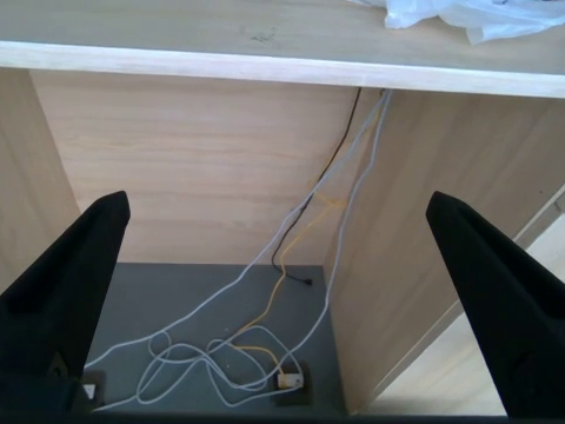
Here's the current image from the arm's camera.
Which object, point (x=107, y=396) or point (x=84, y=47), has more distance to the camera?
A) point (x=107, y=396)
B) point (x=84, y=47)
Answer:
A) point (x=107, y=396)
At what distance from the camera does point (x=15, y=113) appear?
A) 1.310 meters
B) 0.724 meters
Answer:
B) 0.724 meters
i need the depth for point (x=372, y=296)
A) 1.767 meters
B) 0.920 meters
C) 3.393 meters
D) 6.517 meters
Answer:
B) 0.920 meters
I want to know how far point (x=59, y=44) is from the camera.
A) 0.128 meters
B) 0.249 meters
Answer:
B) 0.249 meters
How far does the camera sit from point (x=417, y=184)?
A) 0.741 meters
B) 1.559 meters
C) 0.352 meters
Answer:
A) 0.741 meters
